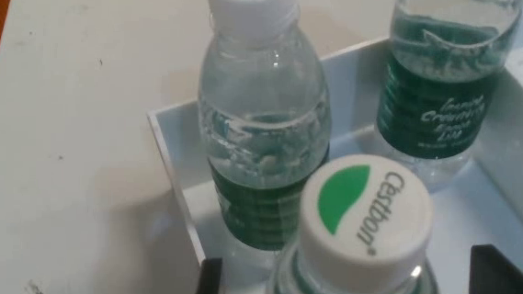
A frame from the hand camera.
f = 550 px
**To drag a selection box from the center of the white cap located at (x=367, y=211) to the center of the bottle located at (x=353, y=292) in top-origin pixel coordinates, would the y displacement be positive or negative?**
positive

**Scrolling through this picture from its upper end, which of the white cap located at (x=367, y=211) or the bottle located at (x=353, y=292) do you come across first?**
the white cap

**If you read the photo like a line of English text, does the bottle located at (x=353, y=292) come after or before the middle?**
after

